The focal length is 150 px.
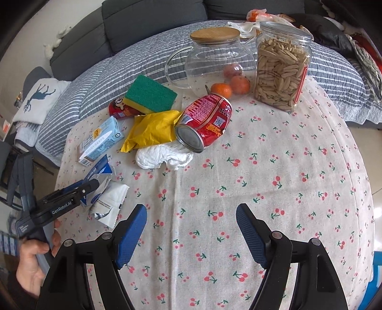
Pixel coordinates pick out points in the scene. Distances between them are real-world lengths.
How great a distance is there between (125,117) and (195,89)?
0.16 metres

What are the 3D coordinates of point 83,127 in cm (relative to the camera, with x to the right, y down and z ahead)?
(-34.6, -12.7, 36.3)

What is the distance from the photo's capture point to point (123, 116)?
28.4 centimetres

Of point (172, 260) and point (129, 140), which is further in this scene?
point (129, 140)

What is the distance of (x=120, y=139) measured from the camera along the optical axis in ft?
0.92

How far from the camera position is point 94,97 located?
1.226ft

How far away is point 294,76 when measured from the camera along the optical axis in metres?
0.15

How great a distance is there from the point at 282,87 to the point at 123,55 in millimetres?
664

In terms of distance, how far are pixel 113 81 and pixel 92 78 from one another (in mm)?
346

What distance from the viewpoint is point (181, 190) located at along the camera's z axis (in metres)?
0.20

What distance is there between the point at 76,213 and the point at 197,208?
271 millimetres

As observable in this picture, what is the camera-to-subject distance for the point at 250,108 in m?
0.23

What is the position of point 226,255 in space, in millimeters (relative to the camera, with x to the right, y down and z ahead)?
(42, 106, 151)

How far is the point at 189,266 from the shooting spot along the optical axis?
15.4cm

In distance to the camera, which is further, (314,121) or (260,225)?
(314,121)

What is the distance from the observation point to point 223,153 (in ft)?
0.69

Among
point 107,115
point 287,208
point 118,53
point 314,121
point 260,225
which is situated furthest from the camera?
point 118,53
